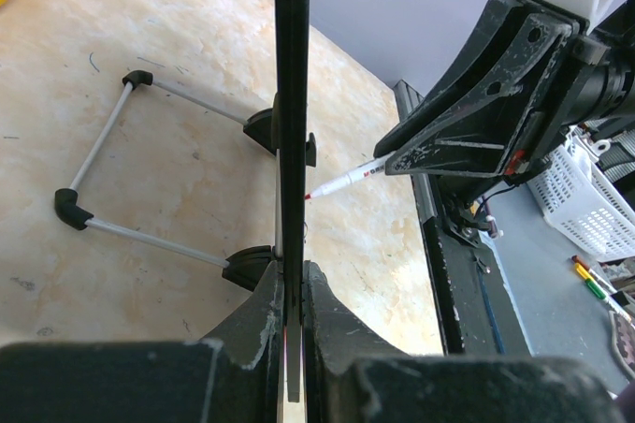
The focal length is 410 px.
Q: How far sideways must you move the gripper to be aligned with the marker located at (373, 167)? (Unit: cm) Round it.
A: right: 5 cm
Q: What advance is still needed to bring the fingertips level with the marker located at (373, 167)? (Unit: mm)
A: 122 mm
